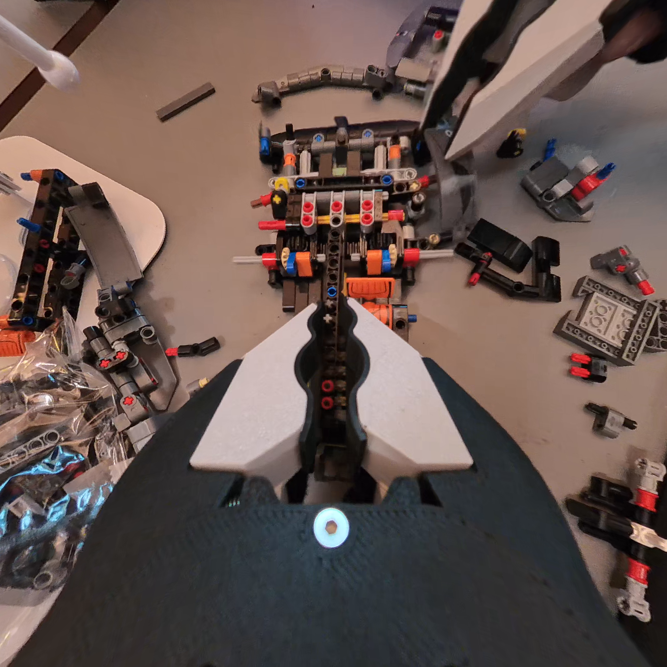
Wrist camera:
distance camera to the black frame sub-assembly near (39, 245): 168 millimetres
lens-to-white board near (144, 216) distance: 196 millimetres
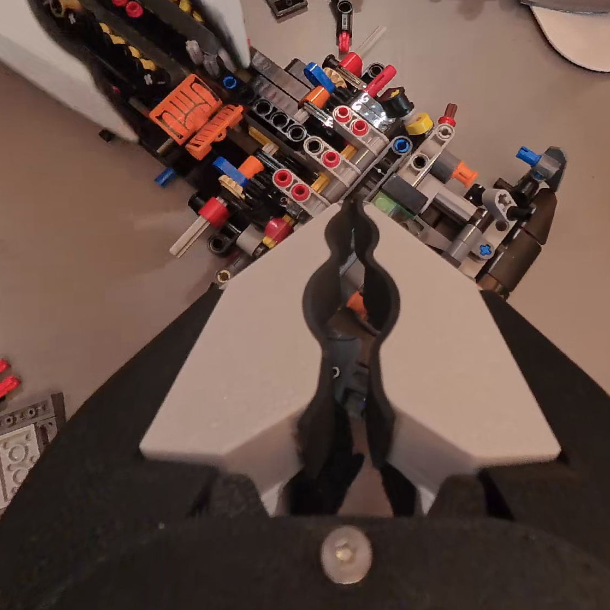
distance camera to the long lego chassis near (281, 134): 159 millimetres
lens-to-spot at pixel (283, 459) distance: 74 millimetres
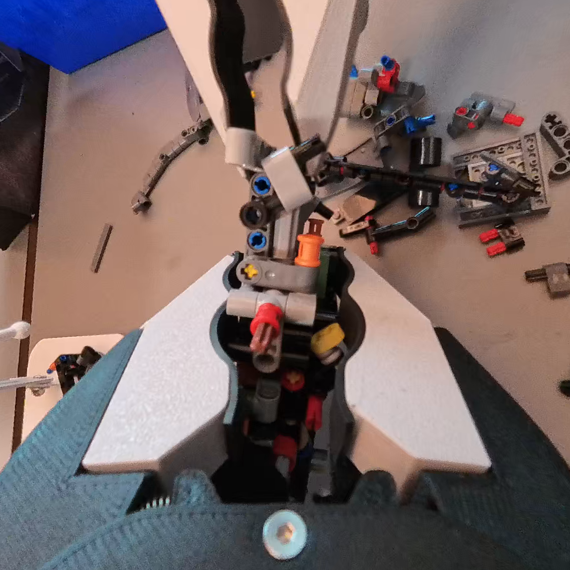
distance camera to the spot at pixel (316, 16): 94 millimetres
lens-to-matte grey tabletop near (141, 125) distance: 341 millimetres
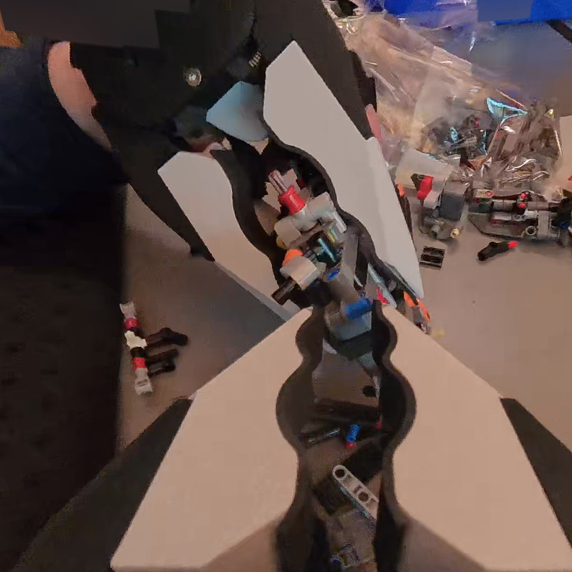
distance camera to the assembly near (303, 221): 179 millimetres
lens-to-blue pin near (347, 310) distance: 148 millimetres
